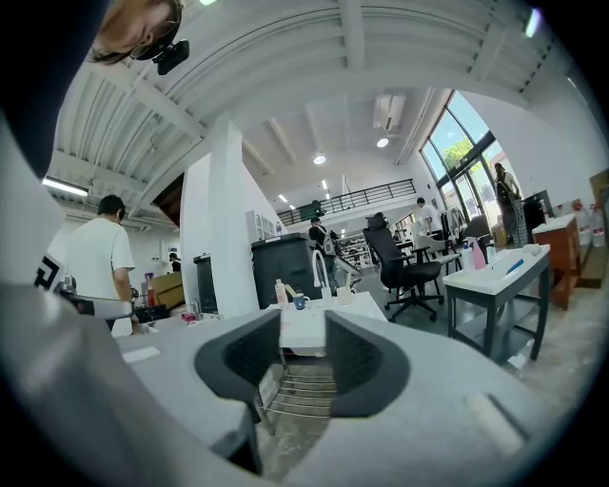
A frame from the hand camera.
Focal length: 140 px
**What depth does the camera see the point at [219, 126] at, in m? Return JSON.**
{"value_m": 1.184}

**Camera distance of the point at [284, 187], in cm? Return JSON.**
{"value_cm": 649.8}

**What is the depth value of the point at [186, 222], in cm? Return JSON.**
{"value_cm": 146.3}

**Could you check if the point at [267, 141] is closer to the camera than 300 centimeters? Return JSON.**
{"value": false}

